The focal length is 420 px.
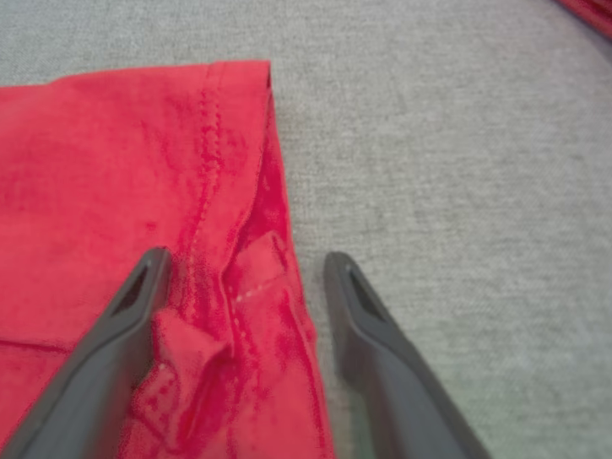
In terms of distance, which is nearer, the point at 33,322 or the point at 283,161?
the point at 33,322

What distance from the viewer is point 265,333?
8.6cm

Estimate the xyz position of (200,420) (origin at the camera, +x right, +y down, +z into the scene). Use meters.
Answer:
(-0.020, 0.037, 0.077)

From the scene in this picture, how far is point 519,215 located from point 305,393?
71 mm

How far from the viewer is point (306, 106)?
129mm

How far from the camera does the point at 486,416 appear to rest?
84 millimetres

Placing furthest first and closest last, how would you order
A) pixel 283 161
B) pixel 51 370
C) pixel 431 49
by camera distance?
pixel 431 49 → pixel 283 161 → pixel 51 370

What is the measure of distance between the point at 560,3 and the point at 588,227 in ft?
0.352

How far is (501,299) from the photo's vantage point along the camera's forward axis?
0.098 m

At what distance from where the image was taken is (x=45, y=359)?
8.3 centimetres

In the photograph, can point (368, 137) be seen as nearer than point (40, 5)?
Yes

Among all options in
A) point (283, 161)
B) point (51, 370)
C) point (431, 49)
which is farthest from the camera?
point (431, 49)

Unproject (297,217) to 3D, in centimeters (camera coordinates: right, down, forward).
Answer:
(-0.2, -0.3, 10.6)

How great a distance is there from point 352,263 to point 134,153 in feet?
0.213

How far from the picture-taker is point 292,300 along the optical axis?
0.293ft

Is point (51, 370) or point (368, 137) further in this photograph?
point (368, 137)

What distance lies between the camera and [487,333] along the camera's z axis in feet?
0.306

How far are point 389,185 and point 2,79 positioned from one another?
13.8 cm

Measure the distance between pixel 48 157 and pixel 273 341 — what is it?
7.8cm

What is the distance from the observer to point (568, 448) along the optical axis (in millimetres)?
83

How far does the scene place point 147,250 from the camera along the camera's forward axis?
0.096 m

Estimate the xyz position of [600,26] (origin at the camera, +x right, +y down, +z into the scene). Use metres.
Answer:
(0.103, -0.071, 0.155)

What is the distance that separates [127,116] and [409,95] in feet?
0.280
